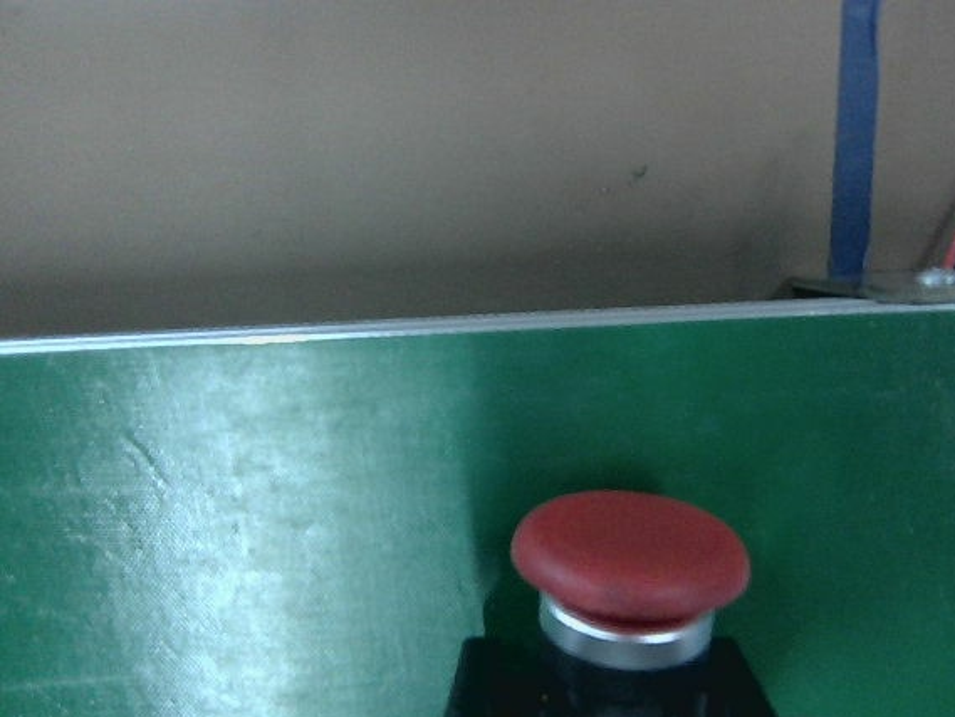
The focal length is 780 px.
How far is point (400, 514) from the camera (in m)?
0.156
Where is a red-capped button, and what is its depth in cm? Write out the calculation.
Position in the image: (631, 561)
Edge pixels: (514, 560), (747, 560)
Size in pixels = 747 - 514 = 233 px
Physical size ≈ 4.0 cm
Distance = focal length × physical size / size in pixels = 780 × 4.0 / 233 = 13.4 cm
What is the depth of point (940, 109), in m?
0.200
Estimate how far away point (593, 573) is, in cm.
12.8
